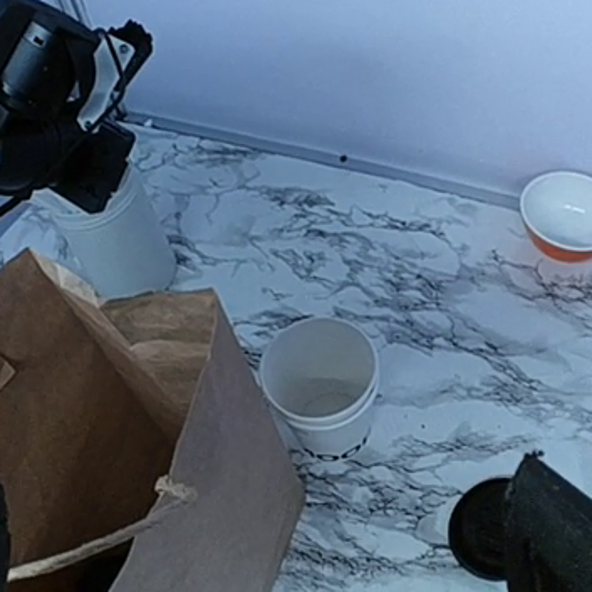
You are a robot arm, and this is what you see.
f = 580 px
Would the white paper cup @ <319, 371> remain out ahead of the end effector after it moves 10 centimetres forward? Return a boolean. True
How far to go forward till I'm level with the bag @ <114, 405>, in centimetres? 21.6 centimetres or so.
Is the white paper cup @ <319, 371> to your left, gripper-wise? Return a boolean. False
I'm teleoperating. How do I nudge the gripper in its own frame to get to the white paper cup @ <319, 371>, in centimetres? Go 5.6 centimetres to the right, 22.4 centimetres down and 29.1 centimetres forward.
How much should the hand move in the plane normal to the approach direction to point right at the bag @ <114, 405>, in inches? To center the bag @ <114, 405> on the tool axis, the gripper moves 3.6 inches to the left and 7.5 inches down.
